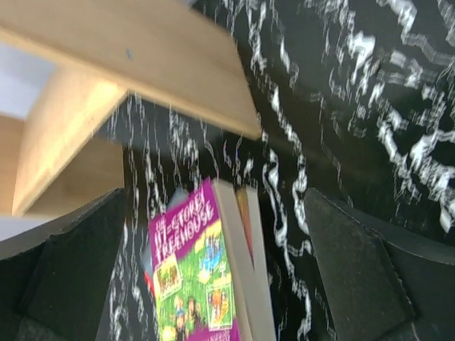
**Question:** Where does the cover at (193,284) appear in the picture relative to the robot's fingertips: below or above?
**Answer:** In the picture, the cover at (193,284) is below the robot's fingertips.

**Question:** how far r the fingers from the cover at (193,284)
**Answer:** I estimate 22.9 cm.

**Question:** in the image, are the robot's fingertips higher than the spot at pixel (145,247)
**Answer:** Yes.

